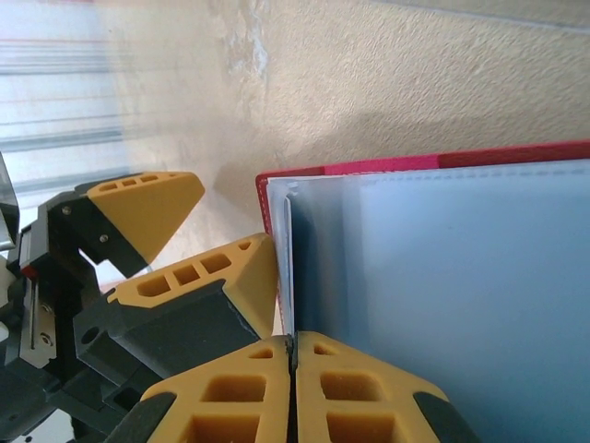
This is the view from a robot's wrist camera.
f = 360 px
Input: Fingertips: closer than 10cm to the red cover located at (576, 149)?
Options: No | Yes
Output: Yes
